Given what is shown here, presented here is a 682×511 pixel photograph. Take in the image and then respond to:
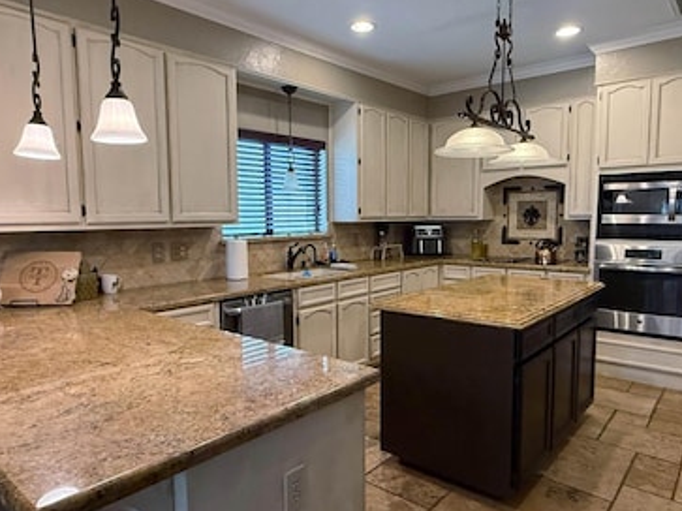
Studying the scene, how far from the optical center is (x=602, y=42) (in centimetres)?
388

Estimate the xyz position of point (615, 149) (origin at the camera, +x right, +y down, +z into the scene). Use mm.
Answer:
(2177, -843, 3838)

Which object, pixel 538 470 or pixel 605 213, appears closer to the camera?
pixel 538 470

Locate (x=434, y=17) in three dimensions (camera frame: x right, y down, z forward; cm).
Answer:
(67, -169, 342)

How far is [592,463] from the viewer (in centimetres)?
267

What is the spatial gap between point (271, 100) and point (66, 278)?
2.35 metres

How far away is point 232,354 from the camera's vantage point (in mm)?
1567

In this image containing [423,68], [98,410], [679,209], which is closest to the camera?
[98,410]

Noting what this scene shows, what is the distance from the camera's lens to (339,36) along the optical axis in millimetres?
3753

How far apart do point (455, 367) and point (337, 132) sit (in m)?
2.88

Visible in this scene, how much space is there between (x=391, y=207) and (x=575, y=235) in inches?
70.6

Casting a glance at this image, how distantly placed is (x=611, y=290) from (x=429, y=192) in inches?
82.6

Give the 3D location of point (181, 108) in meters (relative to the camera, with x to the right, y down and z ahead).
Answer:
(-1.03, -0.95, 3.05)

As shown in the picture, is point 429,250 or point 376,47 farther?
point 429,250

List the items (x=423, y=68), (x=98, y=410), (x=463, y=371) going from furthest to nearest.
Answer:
(x=423, y=68) > (x=463, y=371) > (x=98, y=410)

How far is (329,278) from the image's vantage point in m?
3.76

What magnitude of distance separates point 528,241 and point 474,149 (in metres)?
2.64

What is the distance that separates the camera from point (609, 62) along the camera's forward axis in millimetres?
3910

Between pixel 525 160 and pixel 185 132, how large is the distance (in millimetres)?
2203

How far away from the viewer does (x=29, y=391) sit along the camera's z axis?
1.24 meters

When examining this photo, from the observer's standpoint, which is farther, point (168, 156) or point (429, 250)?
point (429, 250)

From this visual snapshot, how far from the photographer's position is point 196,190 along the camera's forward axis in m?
3.17

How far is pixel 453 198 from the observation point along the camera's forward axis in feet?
16.8
